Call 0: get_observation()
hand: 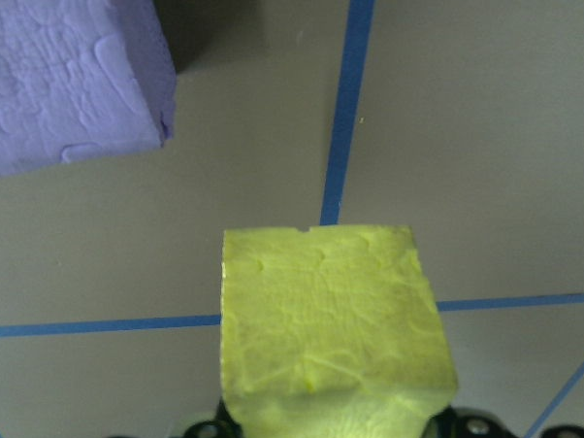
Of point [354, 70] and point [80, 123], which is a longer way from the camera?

Point [354, 70] is deeper.

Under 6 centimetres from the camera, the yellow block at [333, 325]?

Nope

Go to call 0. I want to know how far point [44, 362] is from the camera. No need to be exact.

The camera is 29 centimetres from point [44, 362].

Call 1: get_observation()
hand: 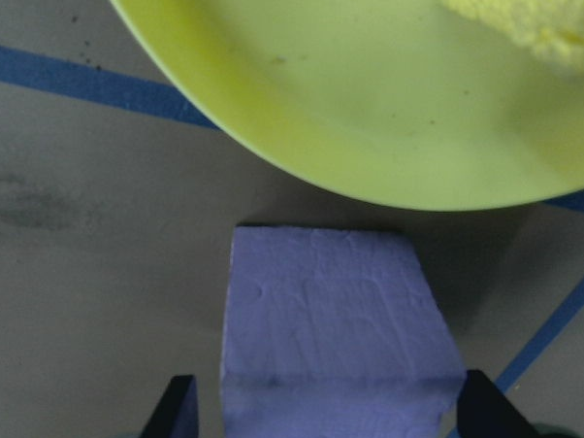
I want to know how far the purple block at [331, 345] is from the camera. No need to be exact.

About 12 centimetres.

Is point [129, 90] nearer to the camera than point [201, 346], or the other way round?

It looks like point [129, 90] is nearer.

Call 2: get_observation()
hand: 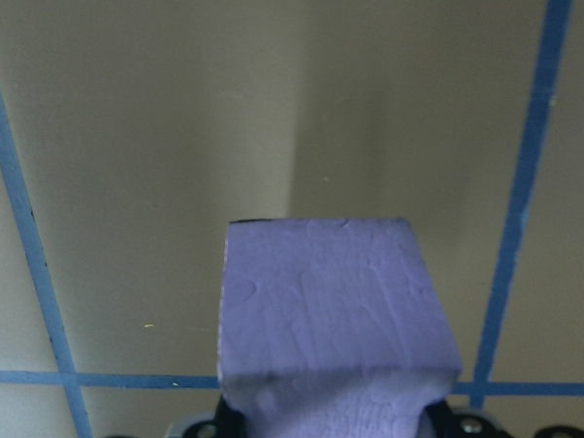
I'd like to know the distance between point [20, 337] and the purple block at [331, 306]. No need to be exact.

22 centimetres

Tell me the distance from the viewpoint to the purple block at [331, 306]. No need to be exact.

About 12 centimetres from the camera.

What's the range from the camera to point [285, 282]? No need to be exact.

I'd say 13 centimetres.

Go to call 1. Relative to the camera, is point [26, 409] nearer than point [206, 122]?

Nope

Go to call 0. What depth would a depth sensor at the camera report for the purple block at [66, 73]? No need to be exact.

12 centimetres.

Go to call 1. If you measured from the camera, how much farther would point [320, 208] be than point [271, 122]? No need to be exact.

Just about 4 centimetres.

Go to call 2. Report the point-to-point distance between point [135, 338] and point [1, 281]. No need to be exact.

Just about 8 centimetres.

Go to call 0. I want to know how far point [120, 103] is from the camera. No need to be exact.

Point [120, 103] sits about 13 centimetres away.

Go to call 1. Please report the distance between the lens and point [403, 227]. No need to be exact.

Approximately 16 centimetres.

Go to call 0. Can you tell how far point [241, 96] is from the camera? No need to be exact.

Point [241, 96] sits about 19 centimetres away.

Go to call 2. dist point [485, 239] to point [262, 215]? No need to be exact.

Straight line: 11 centimetres.

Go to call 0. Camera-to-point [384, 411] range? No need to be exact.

About 11 centimetres from the camera.

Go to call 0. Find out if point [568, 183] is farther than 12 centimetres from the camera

Yep

